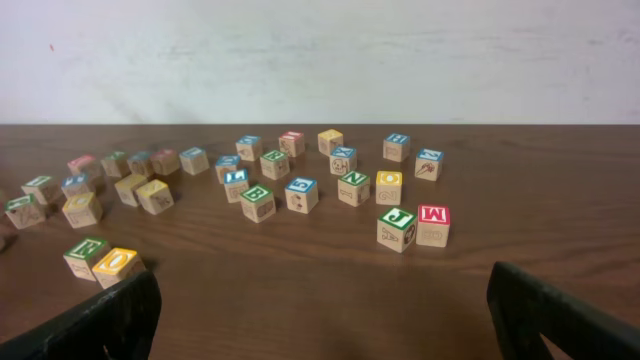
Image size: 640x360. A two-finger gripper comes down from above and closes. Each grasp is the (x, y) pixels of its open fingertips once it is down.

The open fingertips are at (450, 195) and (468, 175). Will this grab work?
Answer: No

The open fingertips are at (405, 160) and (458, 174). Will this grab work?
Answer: Yes

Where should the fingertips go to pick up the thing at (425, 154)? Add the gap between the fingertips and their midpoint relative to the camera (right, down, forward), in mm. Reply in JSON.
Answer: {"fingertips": [[409, 166], [448, 174]], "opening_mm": 53, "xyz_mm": [153, -11, 445]}

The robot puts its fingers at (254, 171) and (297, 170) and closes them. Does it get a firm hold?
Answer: Yes

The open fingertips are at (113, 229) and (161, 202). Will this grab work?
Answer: No

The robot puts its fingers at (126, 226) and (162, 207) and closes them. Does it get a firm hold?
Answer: No

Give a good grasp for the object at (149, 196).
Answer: [[141, 212], [174, 194]]

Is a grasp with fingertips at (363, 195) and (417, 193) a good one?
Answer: No

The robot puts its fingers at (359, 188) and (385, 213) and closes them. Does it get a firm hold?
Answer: No

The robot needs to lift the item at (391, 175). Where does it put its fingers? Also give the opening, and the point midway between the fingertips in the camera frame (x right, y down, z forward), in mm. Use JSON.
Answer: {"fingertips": [[374, 183], [401, 207]], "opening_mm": 59, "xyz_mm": [88, 21, 403]}

